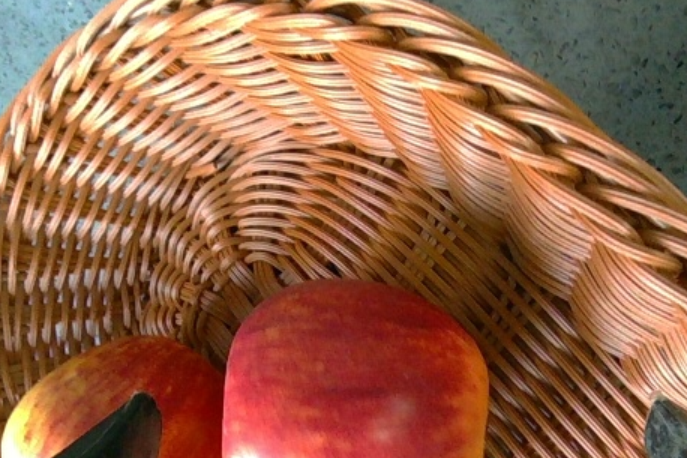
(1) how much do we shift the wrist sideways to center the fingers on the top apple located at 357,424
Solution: Left 0.006 m.
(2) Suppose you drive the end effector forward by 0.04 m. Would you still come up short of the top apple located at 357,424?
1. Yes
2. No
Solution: 2
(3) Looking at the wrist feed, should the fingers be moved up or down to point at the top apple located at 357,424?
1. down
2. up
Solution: 1
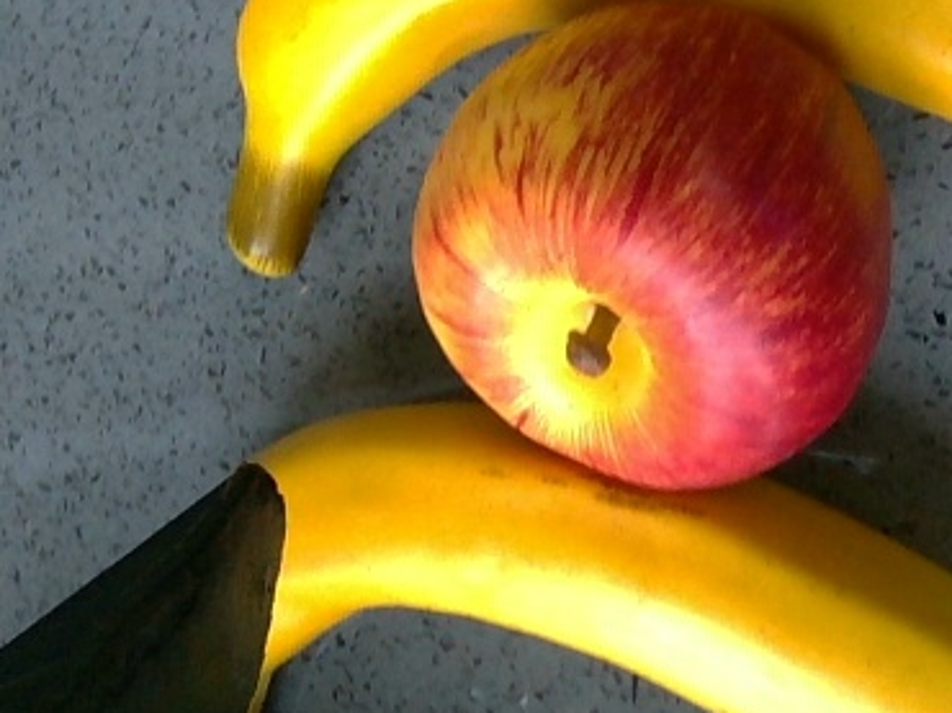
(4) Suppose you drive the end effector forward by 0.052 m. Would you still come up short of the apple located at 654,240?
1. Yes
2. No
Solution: 2
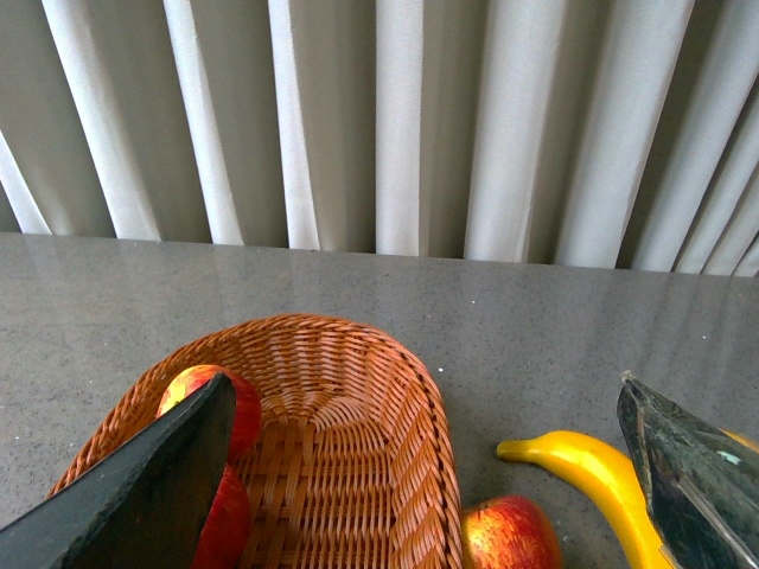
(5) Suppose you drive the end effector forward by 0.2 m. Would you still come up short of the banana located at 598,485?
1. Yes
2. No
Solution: 2
